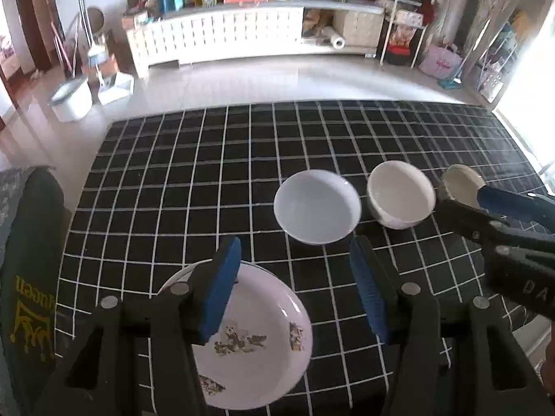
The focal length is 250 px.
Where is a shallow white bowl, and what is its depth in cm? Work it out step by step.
Pixel: (316, 206)
Edge pixels: (273, 207), (361, 207)
Size in the image = 361 - 273 = 88 px
Real size ≈ 12.0 cm
Distance = focal length × real size / size in the image = 250 × 12.0 / 88 = 34.1 cm
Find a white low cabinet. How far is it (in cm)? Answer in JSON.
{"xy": [224, 31], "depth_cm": 134.7}
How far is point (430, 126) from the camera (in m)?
0.541
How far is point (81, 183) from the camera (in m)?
0.866
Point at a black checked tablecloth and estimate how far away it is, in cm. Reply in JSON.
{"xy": [175, 177], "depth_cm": 40.6}
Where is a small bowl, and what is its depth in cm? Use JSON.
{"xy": [459, 181], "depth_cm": 38.9}
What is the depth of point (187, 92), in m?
1.301
